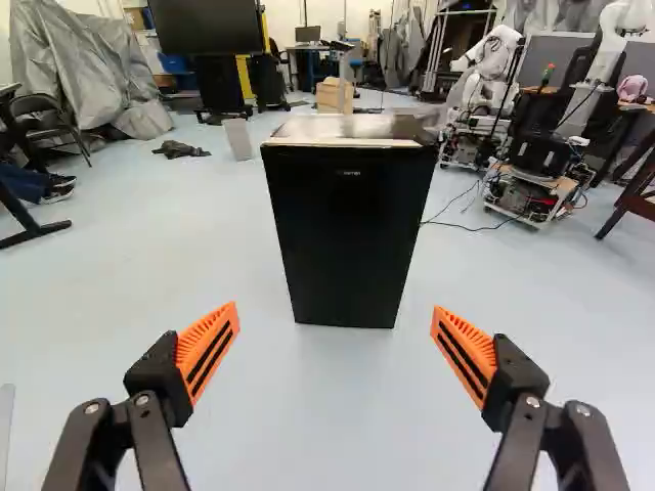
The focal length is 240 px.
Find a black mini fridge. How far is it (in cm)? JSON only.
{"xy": [349, 178], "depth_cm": 66.7}
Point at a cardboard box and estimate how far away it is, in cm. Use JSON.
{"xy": [329, 87], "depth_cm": 332.9}
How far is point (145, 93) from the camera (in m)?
3.498
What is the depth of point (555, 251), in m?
1.550
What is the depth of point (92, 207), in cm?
198.9
